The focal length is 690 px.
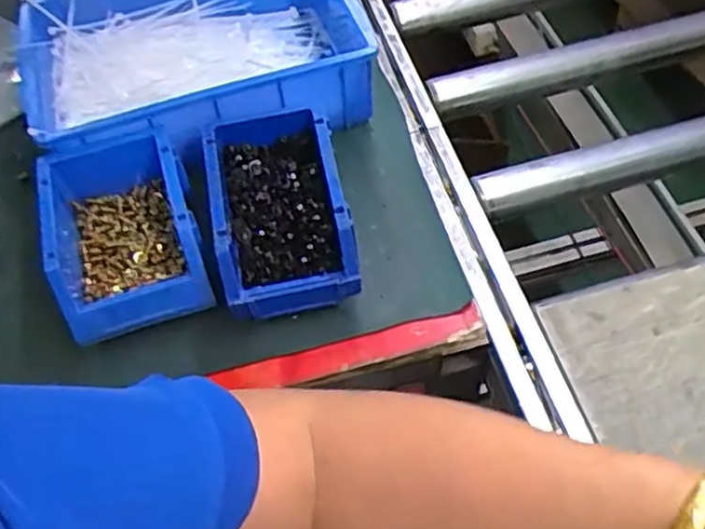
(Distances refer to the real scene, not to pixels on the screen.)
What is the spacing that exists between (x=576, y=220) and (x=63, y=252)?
0.640 m

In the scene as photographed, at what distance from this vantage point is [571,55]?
0.760m

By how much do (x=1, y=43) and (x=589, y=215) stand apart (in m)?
0.717

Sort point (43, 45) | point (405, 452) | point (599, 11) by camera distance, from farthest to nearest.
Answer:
point (599, 11) > point (43, 45) > point (405, 452)

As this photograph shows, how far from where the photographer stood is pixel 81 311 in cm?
50.5

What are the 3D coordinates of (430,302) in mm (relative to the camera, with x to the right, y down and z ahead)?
(61, 29, 538)

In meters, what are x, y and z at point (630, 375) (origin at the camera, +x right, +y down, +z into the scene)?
(0.207, 0.083, 0.512)

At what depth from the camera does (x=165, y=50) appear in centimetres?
64.3

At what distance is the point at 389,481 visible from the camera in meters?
0.313

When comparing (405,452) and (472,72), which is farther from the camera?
(472,72)

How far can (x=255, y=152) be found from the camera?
1.889 ft

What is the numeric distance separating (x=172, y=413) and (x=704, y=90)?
2.526 ft

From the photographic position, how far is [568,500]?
281 millimetres

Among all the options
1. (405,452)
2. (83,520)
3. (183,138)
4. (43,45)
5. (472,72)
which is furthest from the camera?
(472,72)

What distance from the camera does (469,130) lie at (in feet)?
3.758

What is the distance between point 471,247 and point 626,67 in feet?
1.089

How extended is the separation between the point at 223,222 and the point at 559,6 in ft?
2.039

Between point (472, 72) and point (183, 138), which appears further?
point (472, 72)

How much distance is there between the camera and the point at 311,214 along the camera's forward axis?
1.729 ft

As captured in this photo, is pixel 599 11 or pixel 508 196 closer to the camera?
pixel 508 196

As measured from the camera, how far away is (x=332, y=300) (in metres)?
0.523

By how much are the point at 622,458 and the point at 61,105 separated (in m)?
0.535

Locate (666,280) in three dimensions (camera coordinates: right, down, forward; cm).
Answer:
(25.4, 1.3, 55.9)
